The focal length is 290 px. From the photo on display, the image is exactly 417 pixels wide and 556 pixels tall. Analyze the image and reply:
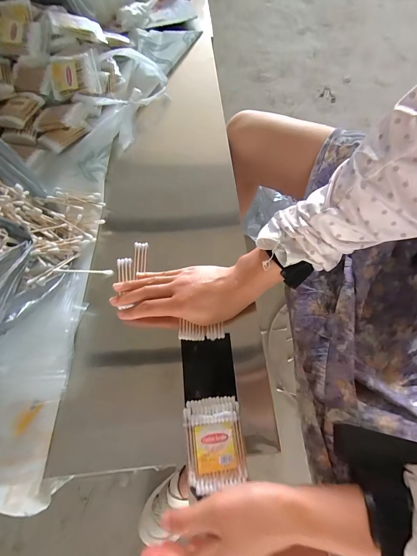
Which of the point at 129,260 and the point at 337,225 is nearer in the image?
the point at 337,225

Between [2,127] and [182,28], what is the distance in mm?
437

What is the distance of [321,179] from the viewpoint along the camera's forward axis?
1.410 ft

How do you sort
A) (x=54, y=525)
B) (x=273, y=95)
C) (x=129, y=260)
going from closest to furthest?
(x=129, y=260)
(x=54, y=525)
(x=273, y=95)

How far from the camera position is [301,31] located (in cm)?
158.3

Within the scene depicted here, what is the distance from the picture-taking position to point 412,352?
13.08 inches

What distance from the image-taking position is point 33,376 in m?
0.317

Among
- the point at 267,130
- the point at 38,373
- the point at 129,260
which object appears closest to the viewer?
the point at 38,373

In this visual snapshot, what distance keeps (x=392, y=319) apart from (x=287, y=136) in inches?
12.57

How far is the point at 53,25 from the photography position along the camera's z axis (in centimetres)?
47.8

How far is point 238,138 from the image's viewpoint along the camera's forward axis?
491mm

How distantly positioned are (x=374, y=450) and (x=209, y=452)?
15.6 cm

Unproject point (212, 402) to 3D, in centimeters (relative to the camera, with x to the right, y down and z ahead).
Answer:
(0.4, 14.0, 32.3)

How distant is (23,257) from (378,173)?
1.170 feet

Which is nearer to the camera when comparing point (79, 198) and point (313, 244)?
point (313, 244)

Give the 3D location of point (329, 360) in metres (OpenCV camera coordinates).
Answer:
(0.140, 0.095, 0.331)

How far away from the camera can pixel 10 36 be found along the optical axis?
0.463 meters

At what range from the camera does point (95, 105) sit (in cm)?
48.9

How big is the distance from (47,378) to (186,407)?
0.516ft

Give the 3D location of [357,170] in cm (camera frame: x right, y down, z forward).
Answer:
(13.5, -9.8, 26.2)

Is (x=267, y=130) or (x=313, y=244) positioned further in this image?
(x=267, y=130)

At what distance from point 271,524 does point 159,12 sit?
0.918 meters

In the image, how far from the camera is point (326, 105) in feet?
4.314
